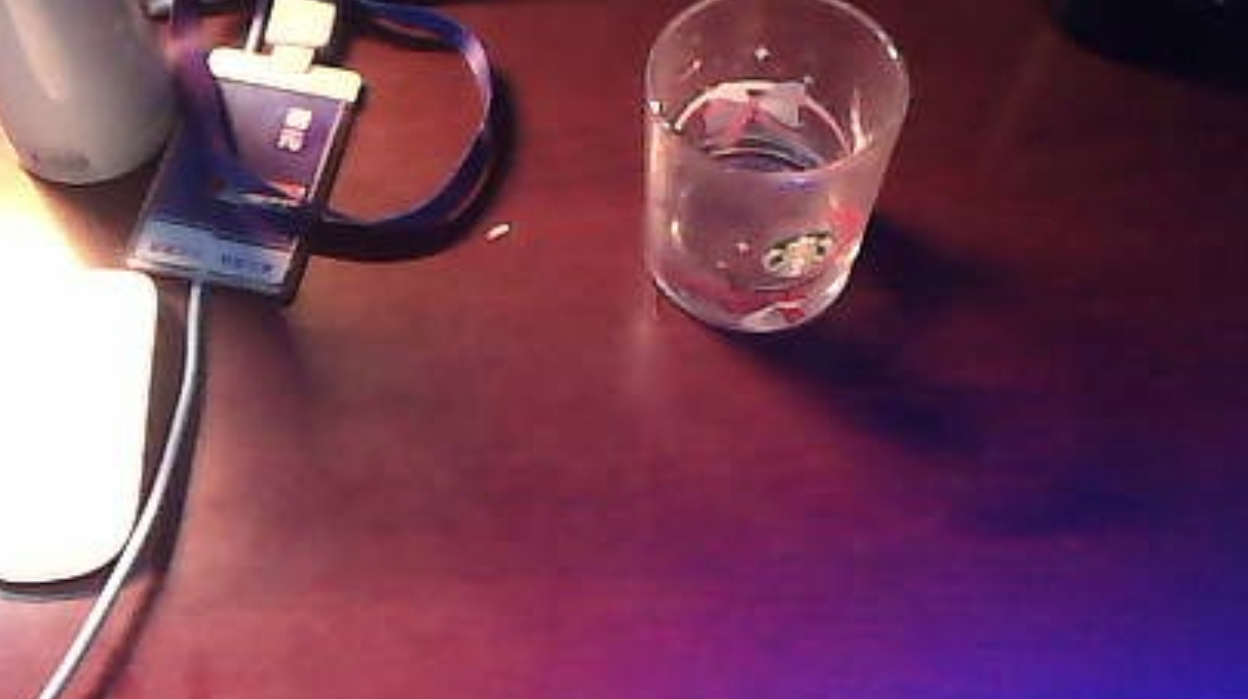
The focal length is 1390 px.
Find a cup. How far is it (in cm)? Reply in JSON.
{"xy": [778, 90], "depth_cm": 45.6}
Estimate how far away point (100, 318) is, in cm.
47.7
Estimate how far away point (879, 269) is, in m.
0.491
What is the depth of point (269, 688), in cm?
41.4
